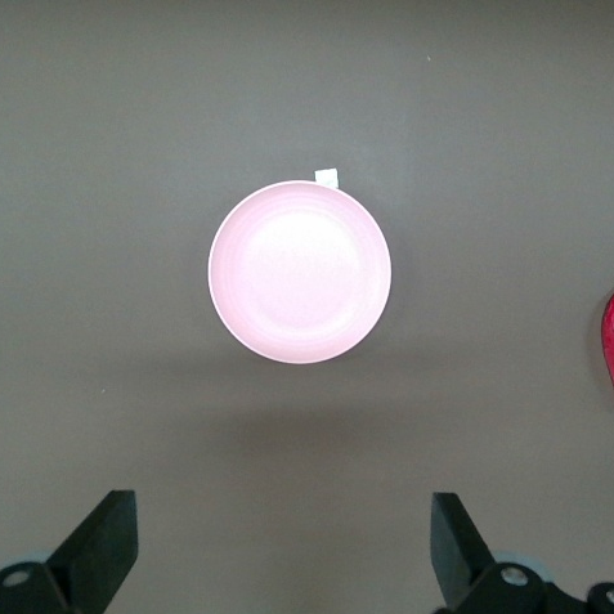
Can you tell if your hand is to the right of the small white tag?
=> no
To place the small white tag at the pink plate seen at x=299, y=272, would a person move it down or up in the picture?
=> down
